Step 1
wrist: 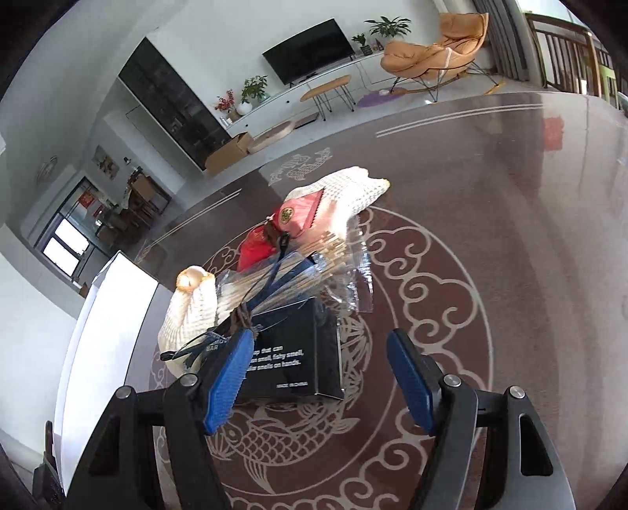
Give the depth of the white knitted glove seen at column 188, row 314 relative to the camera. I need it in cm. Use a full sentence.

The distance from the camera to the white knitted glove seen at column 188, row 314 is 18.2 cm.

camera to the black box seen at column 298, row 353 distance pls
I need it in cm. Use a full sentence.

Relative to the camera, the black box seen at column 298, row 353 sits at a depth of 14.1 cm.

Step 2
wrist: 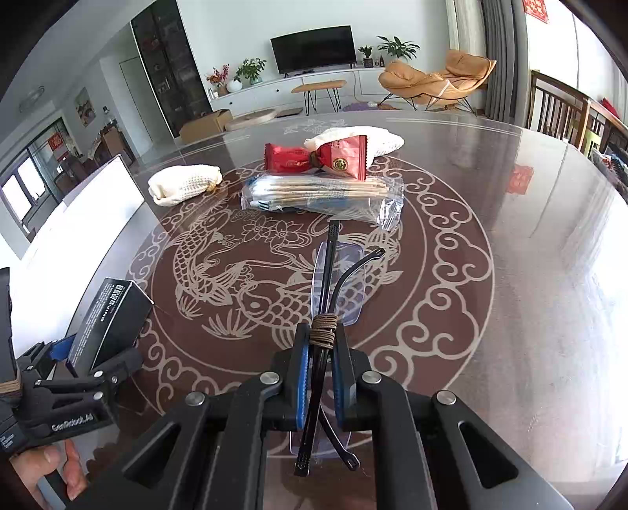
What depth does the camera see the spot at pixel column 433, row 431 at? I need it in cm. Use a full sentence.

Along the camera's viewing axis, the spot at pixel column 433, row 431 is 5.6 cm out.

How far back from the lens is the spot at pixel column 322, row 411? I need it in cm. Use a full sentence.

The estimated depth of the spot at pixel column 322, row 411 from the camera is 10.5 cm.

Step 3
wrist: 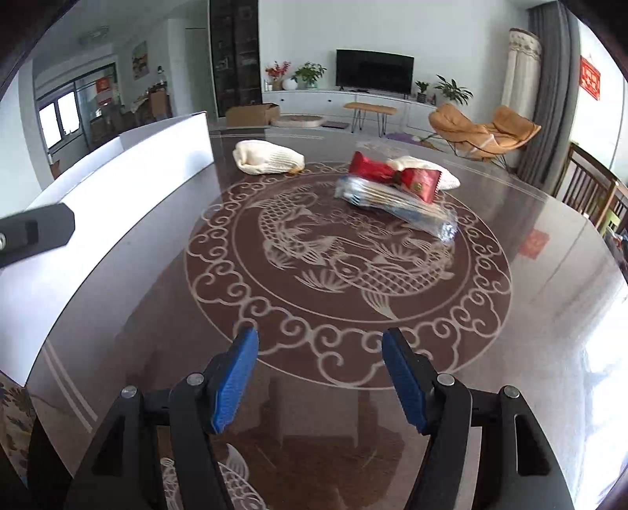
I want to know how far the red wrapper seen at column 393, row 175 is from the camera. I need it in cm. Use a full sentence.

The range from the camera to the red wrapper seen at column 393, row 175 is 26.3 cm.

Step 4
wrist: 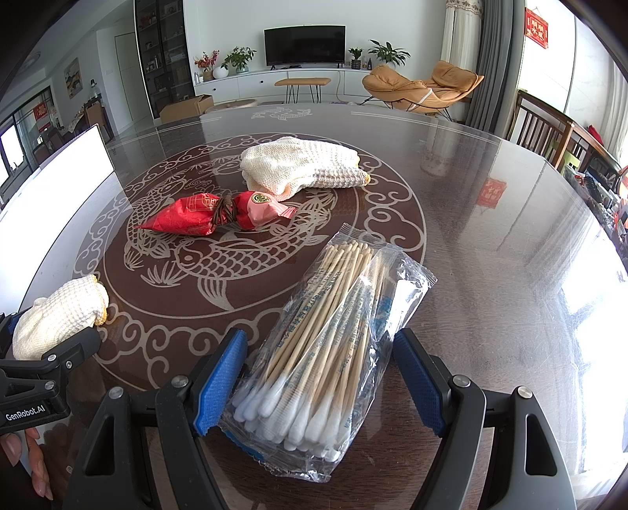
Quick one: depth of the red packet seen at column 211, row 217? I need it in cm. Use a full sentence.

The camera is separated from the red packet seen at column 211, row 217 by 15.7 cm.

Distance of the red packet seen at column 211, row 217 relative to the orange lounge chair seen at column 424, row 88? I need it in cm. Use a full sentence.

The 3D distance between the orange lounge chair seen at column 424, row 88 and the red packet seen at column 211, row 217 comes to 164.2 cm.

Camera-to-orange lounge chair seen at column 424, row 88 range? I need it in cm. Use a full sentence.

The range from the camera to the orange lounge chair seen at column 424, row 88 is 110.3 cm.

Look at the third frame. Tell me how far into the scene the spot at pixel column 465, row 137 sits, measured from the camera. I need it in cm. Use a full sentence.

The estimated depth of the spot at pixel column 465, row 137 from the camera is 124.6 cm.

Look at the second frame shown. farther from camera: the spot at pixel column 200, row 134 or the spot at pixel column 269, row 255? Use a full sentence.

Of the spot at pixel column 200, row 134 and the spot at pixel column 269, row 255, the one sitting further away is the spot at pixel column 200, row 134.

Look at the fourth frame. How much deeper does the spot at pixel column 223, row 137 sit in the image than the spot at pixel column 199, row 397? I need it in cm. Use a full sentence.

How much farther the spot at pixel column 223, row 137 is than the spot at pixel column 199, row 397 from the camera: 24.4 cm.

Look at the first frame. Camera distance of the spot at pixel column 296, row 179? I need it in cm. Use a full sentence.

The spot at pixel column 296, row 179 appears at a camera distance of 34.3 cm.

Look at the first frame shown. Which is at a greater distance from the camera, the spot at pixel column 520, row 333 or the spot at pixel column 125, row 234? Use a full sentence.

Seen from the camera, of the spot at pixel column 520, row 333 and the spot at pixel column 125, row 234 the further one is the spot at pixel column 125, row 234.

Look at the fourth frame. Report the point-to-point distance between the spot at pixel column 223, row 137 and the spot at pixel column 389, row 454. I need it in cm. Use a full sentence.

A string stretched from the spot at pixel column 223, row 137 to the spot at pixel column 389, row 454 would measure 40.2 cm.

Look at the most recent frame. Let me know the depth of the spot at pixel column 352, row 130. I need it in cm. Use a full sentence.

The range from the camera to the spot at pixel column 352, row 130 is 30.6 cm.

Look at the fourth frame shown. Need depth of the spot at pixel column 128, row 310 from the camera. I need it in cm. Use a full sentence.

The camera is separated from the spot at pixel column 128, row 310 by 13.1 cm.

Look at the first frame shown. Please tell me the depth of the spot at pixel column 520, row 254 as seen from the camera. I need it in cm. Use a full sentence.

The range from the camera to the spot at pixel column 520, row 254 is 12.7 cm.

